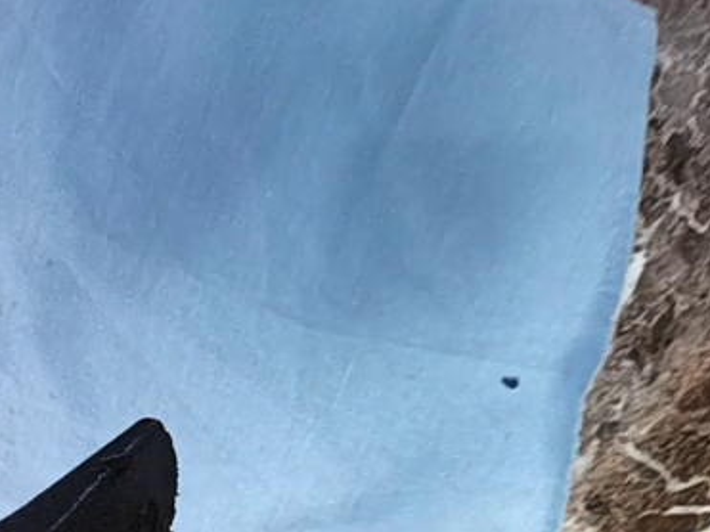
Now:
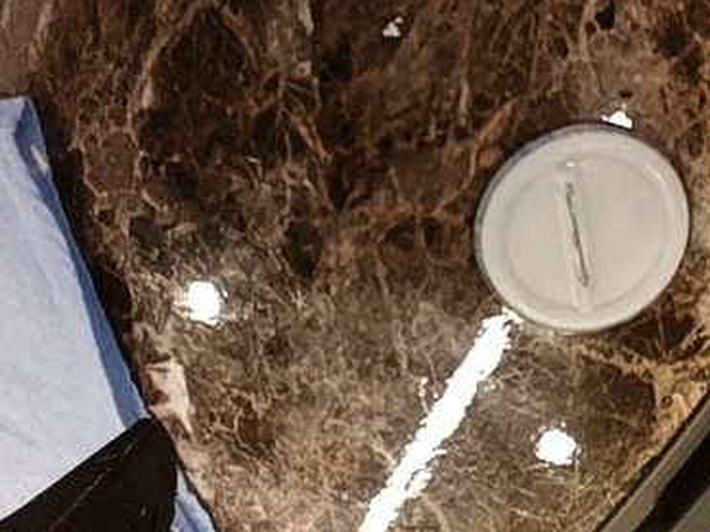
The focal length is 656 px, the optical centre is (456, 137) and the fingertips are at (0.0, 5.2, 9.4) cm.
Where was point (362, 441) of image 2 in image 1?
out of view
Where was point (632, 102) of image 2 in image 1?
out of view
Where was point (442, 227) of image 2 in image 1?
out of view
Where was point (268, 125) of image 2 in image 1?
out of view
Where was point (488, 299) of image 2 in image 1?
out of view
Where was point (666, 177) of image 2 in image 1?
out of view
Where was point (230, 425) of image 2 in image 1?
[649, 320]
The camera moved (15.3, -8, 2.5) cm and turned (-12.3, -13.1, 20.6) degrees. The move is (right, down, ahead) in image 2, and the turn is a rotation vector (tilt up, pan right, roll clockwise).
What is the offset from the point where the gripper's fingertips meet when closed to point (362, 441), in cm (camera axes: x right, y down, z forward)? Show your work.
In image 1: out of view, so can't triangulate
Estimated depth: about 13.7 cm
Right of the camera: about -2.1 cm
Down from the camera: about 6.9 cm
From the fingertips = (right, down, depth) - fingertips = (-2.1, 6.9, 13.7) - (0.0, 5.2, 9.4) = (-2.1, 1.7, 4.3) cm
If I closed now, would that point be between the fingertips? no
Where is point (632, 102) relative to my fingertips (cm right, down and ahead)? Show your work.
In image 1: out of view, so can't triangulate
Estimated depth: about 12.1 cm
Right of the camera = (x - centre x) * depth / focal length = (632 - 456) * 12.1 / 656 = 3.2 cm
Down from the camera = (y - centre y) * depth / focal length = (102 - 137) * 12.1 / 656 = -0.6 cm
From the fingertips = (right, down, depth) - fingertips = (3.2, -0.6, 12.1) - (0.0, 5.2, 9.4) = (3.2, -5.8, 2.7) cm
If I closed now, would that point be between the fingertips? no
